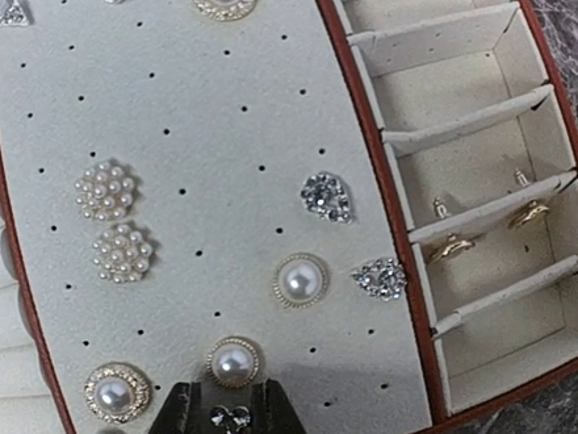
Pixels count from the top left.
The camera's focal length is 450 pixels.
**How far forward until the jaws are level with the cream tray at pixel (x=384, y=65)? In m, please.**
around 0.054 m

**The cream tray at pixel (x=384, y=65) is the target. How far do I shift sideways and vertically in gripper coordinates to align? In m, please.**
right: 0.043 m and up: 0.064 m

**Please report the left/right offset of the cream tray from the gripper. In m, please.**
right: 0.043 m

